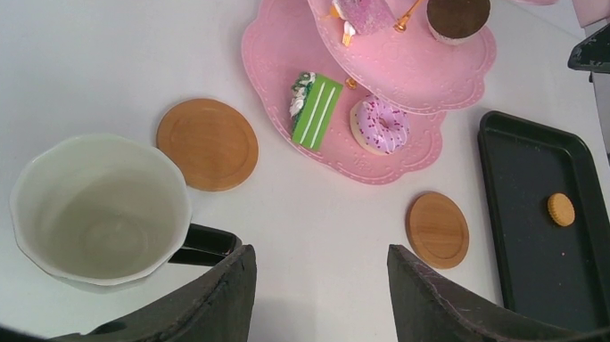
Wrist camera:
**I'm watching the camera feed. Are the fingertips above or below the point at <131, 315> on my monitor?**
In the image, the fingertips are above the point at <131, 315>.

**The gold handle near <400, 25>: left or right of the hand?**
From what I can see, right.

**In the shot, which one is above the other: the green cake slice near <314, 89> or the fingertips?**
The green cake slice near <314, 89> appears above the fingertips in the shot.

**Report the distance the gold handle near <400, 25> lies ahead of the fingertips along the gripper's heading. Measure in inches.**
Something like 10.7 inches.

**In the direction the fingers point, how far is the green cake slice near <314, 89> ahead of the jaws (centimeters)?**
24.0 centimeters in the pointing direction.

